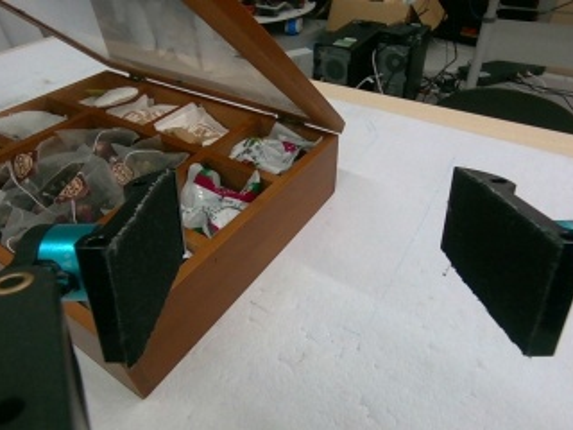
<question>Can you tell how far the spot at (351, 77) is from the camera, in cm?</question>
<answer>Depth: 165.8 cm.</answer>
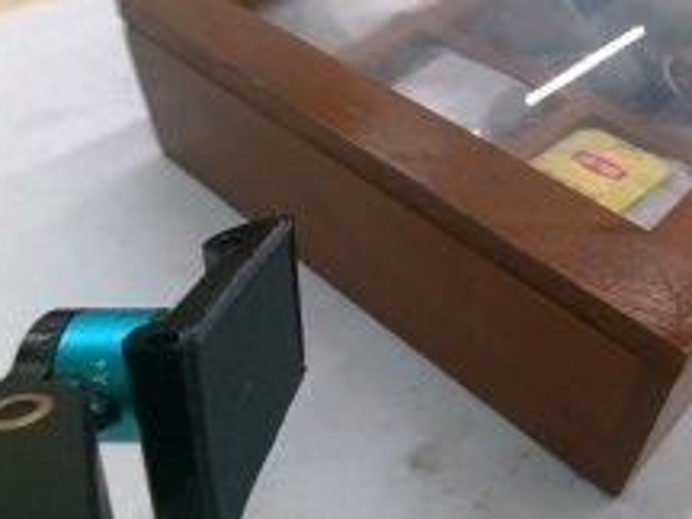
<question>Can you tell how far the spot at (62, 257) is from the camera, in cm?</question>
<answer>Depth: 22.9 cm.</answer>
